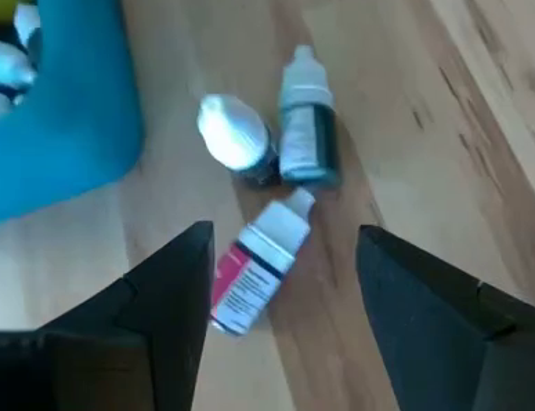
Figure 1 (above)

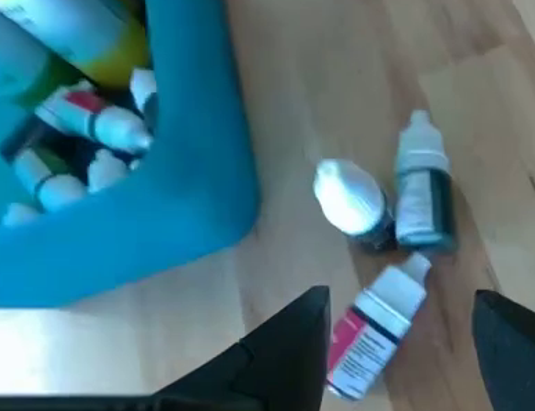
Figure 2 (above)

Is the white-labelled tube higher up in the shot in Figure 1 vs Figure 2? yes
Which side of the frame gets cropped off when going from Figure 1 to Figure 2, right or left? right
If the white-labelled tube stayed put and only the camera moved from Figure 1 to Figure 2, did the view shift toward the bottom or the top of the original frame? the top
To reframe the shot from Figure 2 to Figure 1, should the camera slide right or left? right
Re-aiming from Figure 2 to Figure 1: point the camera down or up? down
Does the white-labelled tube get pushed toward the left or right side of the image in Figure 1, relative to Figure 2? left
